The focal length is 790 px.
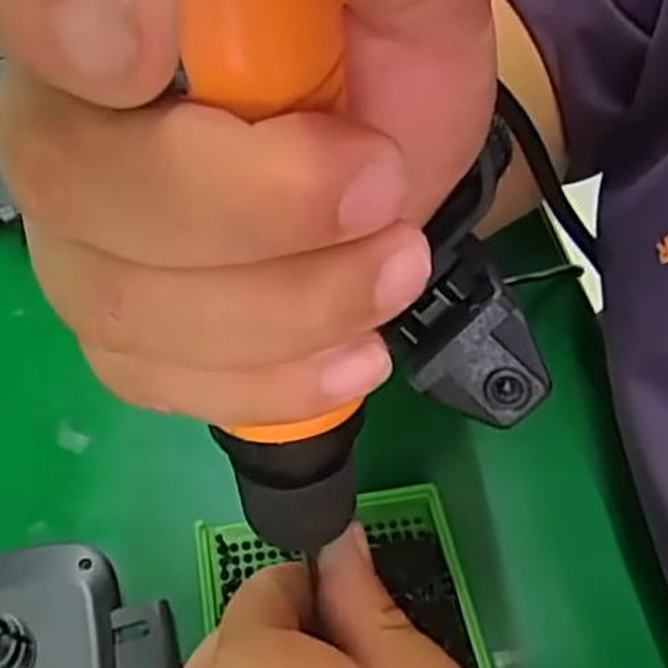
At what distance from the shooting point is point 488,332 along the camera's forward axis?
0.670 feet

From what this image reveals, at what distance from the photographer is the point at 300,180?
0.345 feet

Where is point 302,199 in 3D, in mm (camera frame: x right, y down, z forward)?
(-5, -18, 106)

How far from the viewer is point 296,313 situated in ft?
0.39

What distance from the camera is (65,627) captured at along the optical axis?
0.784 feet

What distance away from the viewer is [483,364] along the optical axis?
0.677 feet

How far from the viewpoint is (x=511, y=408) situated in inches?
8.22

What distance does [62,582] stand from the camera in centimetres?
24.6

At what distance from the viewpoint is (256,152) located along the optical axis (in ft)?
0.34

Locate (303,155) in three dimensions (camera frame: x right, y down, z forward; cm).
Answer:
(-0.5, -2.4, 10.5)

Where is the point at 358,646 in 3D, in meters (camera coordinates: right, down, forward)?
(0.004, 0.073, 0.201)

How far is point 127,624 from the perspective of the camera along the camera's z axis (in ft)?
0.80
